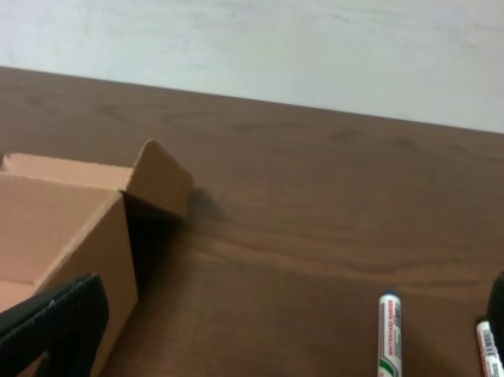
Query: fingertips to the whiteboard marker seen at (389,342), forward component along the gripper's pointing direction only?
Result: 11.2 centimetres.
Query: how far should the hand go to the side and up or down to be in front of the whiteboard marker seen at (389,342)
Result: Shift 6.6 centimetres to the right and 14.6 centimetres down.
